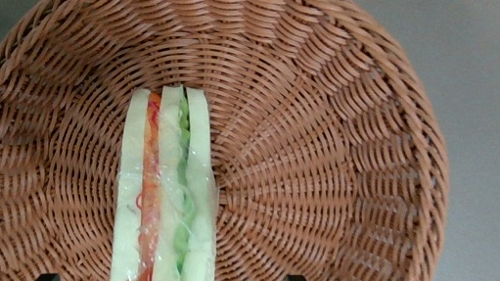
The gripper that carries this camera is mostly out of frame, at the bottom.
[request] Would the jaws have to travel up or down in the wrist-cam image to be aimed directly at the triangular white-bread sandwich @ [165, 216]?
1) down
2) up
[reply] 2)
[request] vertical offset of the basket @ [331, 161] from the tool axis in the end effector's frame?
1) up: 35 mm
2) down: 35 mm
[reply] 1)
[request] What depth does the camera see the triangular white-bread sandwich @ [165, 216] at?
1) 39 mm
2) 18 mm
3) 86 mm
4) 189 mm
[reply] 4)
